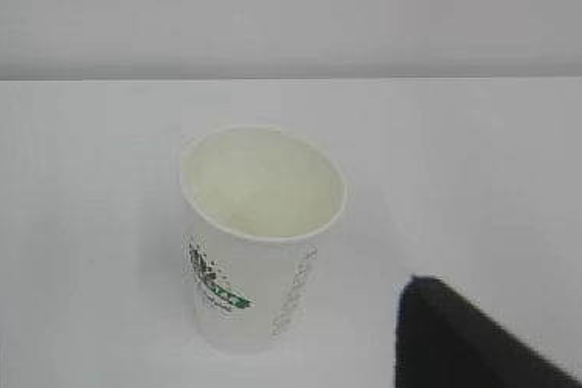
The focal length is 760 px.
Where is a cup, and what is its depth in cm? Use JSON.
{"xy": [266, 191], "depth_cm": 44.2}
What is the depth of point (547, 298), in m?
0.481
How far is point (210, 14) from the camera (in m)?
0.633
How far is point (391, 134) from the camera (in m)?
0.600
